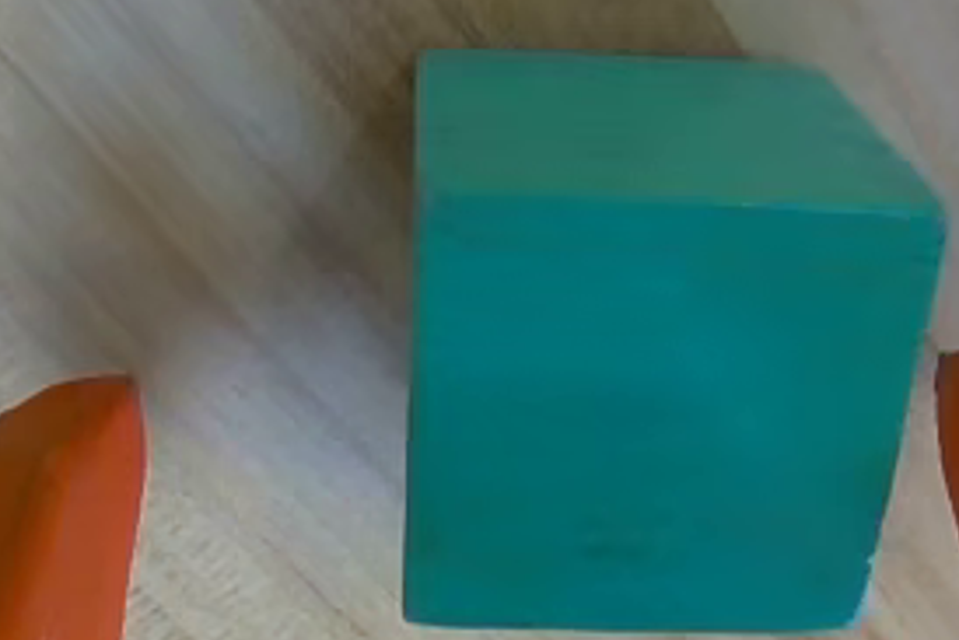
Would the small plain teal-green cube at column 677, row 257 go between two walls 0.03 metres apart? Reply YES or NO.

NO

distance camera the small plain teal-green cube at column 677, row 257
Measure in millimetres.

106 millimetres or so.

